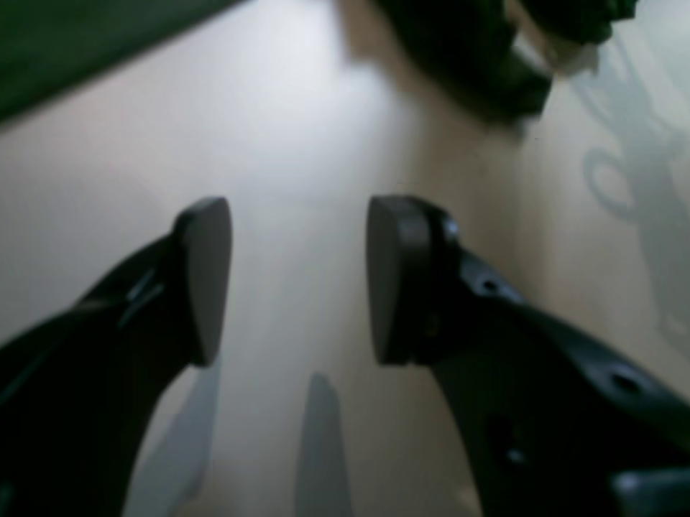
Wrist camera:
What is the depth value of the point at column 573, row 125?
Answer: Around 31.3 cm.
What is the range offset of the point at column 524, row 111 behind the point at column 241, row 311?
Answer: 11.7 cm more distance.
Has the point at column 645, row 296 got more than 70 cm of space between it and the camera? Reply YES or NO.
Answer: NO
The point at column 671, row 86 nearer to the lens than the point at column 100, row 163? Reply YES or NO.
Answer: NO
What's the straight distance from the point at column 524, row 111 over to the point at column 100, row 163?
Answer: Just about 26.1 cm.
